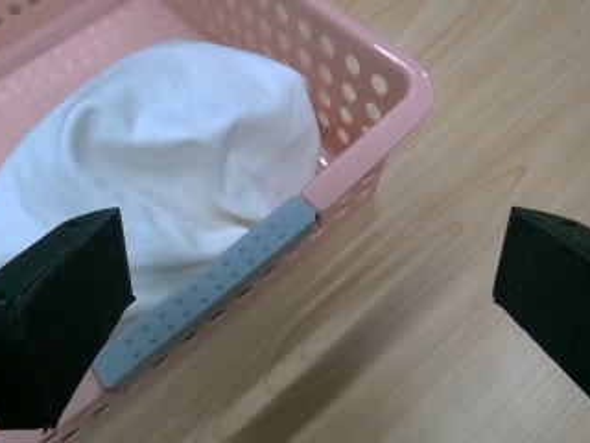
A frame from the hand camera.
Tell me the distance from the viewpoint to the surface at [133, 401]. 18.5 cm
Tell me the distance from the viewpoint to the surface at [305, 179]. 18.1 cm
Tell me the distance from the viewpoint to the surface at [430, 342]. 18.7 cm
